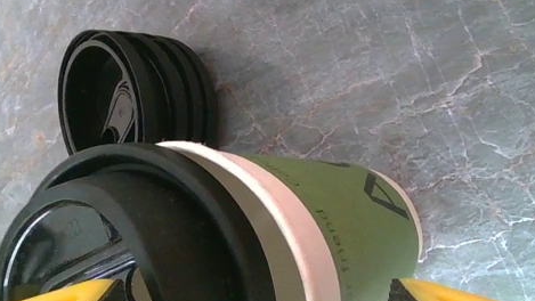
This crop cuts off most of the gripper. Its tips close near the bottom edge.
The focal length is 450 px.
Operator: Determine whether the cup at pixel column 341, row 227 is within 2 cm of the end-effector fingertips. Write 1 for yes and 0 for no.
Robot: 0
